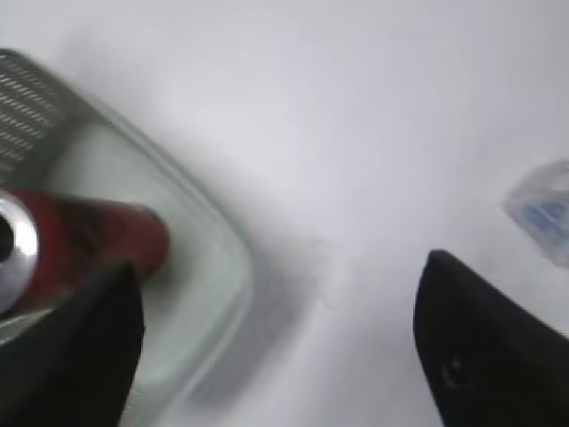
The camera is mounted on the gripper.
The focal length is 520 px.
viewer distance to the surface at (85, 98) (millimetres): 399
lens-to-basket located at (192, 261) distance (millimetres): 399
dist the surface at (226, 319) to the basket located at (192, 261) (millimetres): 51
distant one of the surface at (40, 390), the surface at (350, 262): surface at (350, 262)
line length the surface at (29, 281) to the surface at (274, 196) (millimetres): 199
the surface at (345, 366) distance to camera (millimetres): 388
nearer of the surface at (29, 281) and the surface at (274, 196): surface at (29, 281)
